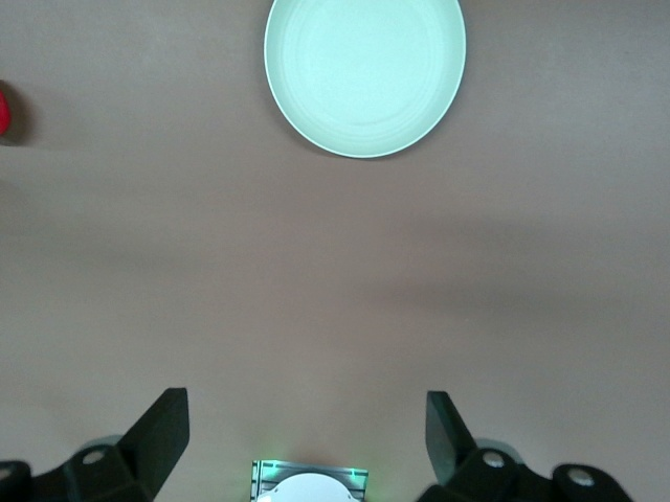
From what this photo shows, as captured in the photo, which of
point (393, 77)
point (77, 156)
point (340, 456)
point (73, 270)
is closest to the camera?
point (393, 77)

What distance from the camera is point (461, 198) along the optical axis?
52.1 cm

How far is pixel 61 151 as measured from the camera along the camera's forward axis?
1.675 feet

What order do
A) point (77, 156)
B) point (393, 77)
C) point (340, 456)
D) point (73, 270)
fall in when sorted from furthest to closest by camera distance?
point (340, 456), point (73, 270), point (77, 156), point (393, 77)

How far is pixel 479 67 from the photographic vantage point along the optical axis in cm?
47.4

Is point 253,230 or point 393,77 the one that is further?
point 253,230

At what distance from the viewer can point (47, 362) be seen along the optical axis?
603mm

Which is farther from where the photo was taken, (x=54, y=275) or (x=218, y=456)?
(x=218, y=456)

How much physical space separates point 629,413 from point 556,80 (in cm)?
50.7

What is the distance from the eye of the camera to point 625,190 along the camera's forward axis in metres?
0.515

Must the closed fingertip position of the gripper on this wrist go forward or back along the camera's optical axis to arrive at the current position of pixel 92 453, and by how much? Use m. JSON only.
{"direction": "back", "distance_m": 0.057}

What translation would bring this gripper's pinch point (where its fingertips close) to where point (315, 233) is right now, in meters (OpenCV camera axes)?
(-0.018, -0.085, 0.375)

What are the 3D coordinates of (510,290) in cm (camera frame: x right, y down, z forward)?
(23.8, 5.2, 55.6)

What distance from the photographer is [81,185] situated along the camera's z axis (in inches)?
20.60

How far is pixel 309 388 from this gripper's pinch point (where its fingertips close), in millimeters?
468

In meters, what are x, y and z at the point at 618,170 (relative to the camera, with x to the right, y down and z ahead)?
(0.355, -0.103, 0.508)

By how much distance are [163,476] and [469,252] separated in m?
0.478

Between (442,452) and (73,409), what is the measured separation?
696 millimetres

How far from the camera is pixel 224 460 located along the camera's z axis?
653mm

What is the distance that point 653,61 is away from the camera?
18.53 inches

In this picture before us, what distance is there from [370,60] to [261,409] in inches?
20.21

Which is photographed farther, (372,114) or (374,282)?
(374,282)

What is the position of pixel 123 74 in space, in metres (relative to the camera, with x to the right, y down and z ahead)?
(-0.258, -0.214, 0.483)

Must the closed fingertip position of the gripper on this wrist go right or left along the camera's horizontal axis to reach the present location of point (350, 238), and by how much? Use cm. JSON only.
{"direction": "right", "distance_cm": 2.7}

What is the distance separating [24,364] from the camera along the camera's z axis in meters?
0.604

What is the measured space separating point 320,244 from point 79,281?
345 millimetres

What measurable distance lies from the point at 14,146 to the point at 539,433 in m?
0.844
